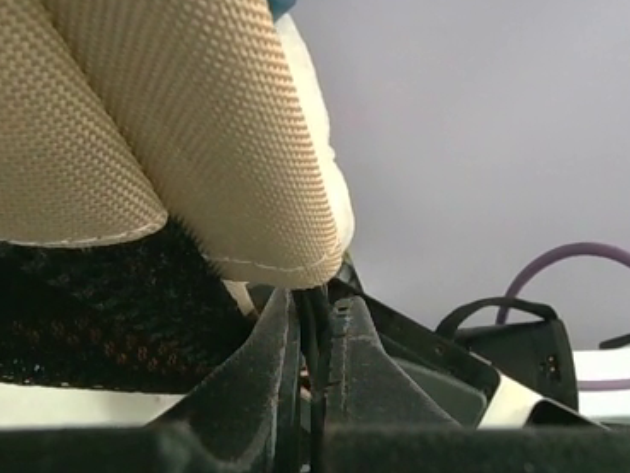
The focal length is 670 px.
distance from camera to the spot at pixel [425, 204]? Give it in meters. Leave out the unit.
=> 0.846
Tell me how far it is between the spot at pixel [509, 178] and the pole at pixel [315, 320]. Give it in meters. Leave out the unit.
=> 0.713
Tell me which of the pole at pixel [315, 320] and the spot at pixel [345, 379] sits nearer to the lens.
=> spot at pixel [345, 379]
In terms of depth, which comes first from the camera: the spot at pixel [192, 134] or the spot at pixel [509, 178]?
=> spot at pixel [192, 134]
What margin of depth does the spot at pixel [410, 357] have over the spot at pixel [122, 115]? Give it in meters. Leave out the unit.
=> 0.180
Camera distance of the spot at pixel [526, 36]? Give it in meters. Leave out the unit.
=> 0.717
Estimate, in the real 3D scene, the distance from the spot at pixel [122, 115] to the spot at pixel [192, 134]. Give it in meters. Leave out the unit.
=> 0.009
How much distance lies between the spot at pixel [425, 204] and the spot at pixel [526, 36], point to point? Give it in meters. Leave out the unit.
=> 0.238
